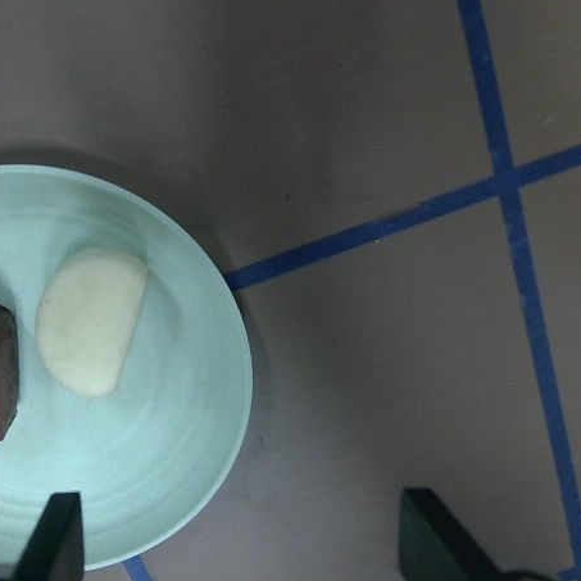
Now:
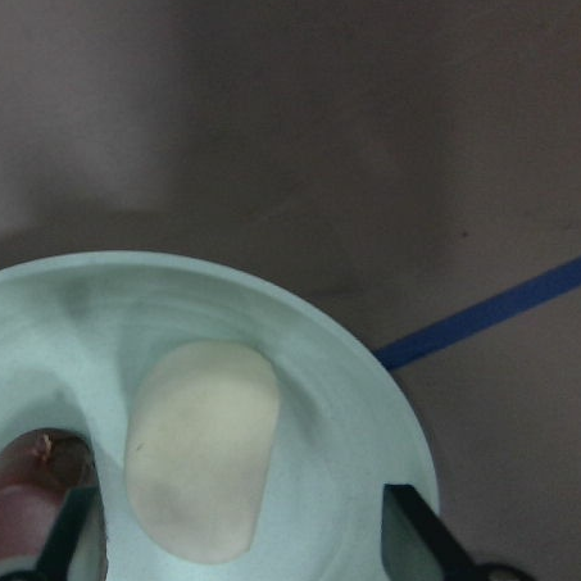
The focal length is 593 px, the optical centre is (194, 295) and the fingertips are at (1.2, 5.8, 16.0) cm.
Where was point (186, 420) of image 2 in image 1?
[80, 285]
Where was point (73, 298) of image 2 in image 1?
[15, 205]
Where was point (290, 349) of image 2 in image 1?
[164, 262]
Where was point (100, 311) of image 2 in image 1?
[34, 218]
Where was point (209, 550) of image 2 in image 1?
[89, 384]
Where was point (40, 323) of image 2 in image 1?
out of view
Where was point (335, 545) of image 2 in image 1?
[186, 419]
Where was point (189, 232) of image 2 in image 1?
[102, 172]
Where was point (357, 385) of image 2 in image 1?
[206, 290]
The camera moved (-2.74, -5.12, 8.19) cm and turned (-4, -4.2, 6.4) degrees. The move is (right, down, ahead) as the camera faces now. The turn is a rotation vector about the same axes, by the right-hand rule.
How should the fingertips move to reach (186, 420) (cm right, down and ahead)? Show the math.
Match in image 1: (80, 285)
Lens distortion: small
Corrected for the turn = (80, 285) rotated by (4, 4.2, -6.4) degrees = (121, 254)
Disparity in y = 254 - 420 = -166 px
Pixels from centre = 254 - 295 = -41 px
Depth = (focal length * move down - pixels from centre * move ahead) / disparity = (593 * (-5.12) - (-41) * 8.19) / (-166) = (-3036.16 - (-335.79)) / (-166) = -2700.37 / (-166) = 16.3 cm
Right of the camera = (x - centre x) * depth / focal length = (186 - 194) * 16.3 / 593 = -0.2 cm
Down from the camera = (y - centre y) * depth / focal length = (420 - 295) * 16.3 / 593 = 3.4 cm
From the fingertips = (right, down, depth) - fingertips = (-0.2, 3.4, 16.3) - (1.2, 5.8, 16.0) = (-1.4, -2.4, 0.3) cm
Would the fingertips close on that exact spot? no
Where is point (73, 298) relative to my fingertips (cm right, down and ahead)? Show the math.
Match in image 1: (15, 205)
Lens distortion: small
Corrected for the turn = (15, 205) rotated by (4, 4.2, -6.4) degrees = (49, 182)
Disparity in y = 182 - 298 = -116 px
Pixels from centre = 182 - 295 = -113 px
Depth = (focal length * move down - pixels from centre * move ahead) / disparity = (593 * (-5.12) - (-113) * 8.19) / (-116) = (-3036.16 - (-925.47)) / (-116) = -2110.69 / (-116) = 18.2 cm
Right of the camera = (x - centre x) * depth / focal length = (73 - 194) * 18.2 / 593 = -3.7 cm
Down from the camera = (y - centre y) * depth / focal length = (298 - 295) * 18.2 / 593 = 0.1 cm
From the fingertips = (right, down, depth) - fingertips = (-3.7, 0.1, 18.2) - (1.2, 5.8, 16.0) = (-4.9, -5.7, 2.2) cm
Would the fingertips close on that exact spot? no
